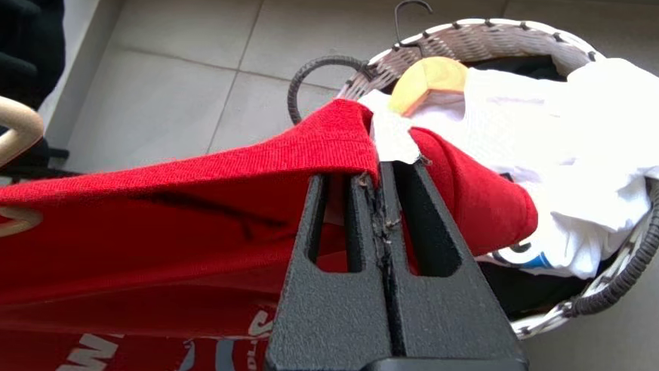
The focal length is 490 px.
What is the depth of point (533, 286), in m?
0.499
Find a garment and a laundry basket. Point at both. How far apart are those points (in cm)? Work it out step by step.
Garment: at (594, 132), depth ≈ 46.5 cm
Laundry basket: at (473, 40), depth ≈ 60.5 cm
Gap across the image ≈ 13.8 cm
Depth gap = 60.5 - 46.5 = 14.0 cm
Straight-line distance = √(gap across the image² + depth gap²) = √(13.8² + 14.0²) = 19.7 cm
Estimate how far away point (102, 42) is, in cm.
156.0
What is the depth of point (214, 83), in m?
1.295
